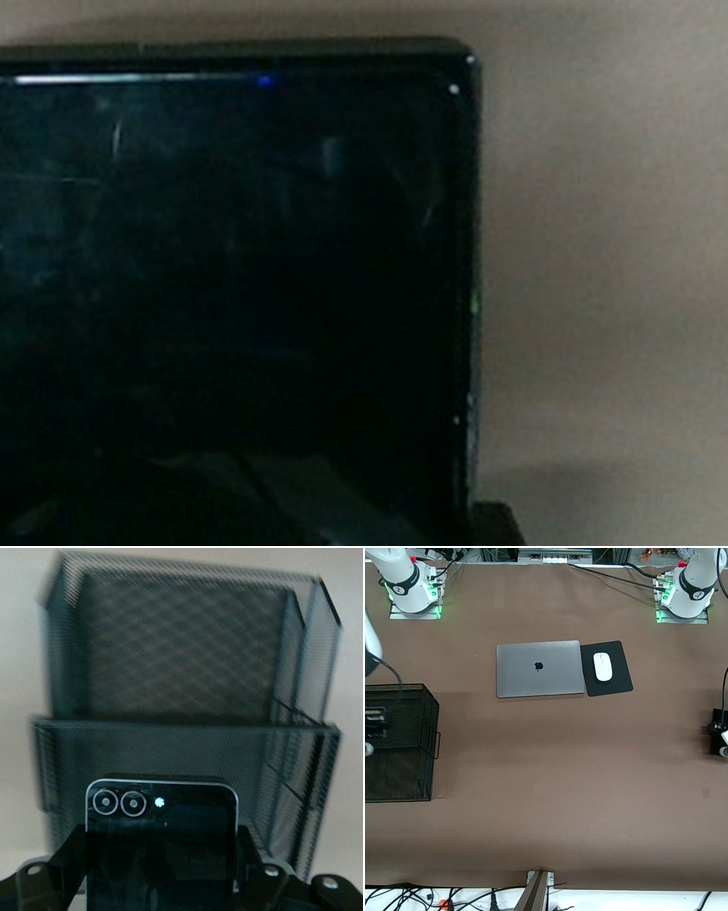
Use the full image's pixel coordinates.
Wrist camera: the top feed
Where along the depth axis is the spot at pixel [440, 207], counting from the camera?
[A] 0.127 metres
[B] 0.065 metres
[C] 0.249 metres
A
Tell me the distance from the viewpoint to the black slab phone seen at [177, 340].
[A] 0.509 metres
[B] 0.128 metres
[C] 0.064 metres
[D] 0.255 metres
B
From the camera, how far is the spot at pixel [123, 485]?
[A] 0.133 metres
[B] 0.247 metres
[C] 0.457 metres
A
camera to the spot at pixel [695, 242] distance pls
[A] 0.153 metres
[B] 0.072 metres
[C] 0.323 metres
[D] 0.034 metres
A
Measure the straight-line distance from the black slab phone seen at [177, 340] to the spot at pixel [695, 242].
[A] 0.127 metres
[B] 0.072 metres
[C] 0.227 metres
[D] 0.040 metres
B
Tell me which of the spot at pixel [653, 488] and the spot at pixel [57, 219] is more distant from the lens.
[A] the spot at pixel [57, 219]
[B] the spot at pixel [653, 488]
B
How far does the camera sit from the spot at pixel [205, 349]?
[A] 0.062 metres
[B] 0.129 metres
B
